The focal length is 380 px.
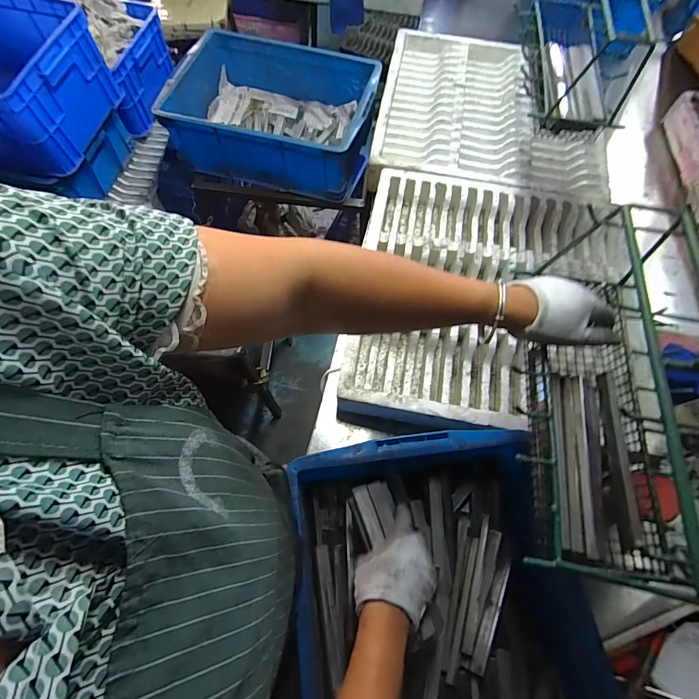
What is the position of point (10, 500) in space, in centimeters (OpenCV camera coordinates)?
(-13.3, 5.9, 14.8)

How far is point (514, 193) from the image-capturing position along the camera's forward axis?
81.4cm

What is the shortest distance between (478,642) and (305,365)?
3.279ft

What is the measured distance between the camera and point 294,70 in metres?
1.036

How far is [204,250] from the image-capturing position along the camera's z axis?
0.238 meters

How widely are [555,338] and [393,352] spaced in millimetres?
337

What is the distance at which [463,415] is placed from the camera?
61.5cm

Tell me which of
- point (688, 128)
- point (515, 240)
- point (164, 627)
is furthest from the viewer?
point (688, 128)

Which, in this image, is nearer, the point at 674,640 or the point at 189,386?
the point at 189,386

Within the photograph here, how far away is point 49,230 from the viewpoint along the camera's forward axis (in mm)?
180

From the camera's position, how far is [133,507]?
0.193m

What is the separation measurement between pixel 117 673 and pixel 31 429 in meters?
0.117

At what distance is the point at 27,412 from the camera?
17.3cm

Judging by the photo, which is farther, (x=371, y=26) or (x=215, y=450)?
(x=371, y=26)

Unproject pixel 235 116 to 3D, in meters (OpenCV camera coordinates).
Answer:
(-0.330, -0.676, 1.094)

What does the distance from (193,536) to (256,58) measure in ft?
4.010

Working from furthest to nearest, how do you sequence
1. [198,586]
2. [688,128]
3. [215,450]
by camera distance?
[688,128], [215,450], [198,586]

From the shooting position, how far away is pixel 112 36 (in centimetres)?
110.0

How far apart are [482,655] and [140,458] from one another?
52.7 cm

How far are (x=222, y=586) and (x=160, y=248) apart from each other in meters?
0.202

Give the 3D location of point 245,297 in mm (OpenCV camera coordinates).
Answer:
(-71, -35, 259)

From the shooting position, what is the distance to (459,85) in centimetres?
97.2

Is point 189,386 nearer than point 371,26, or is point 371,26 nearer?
point 189,386
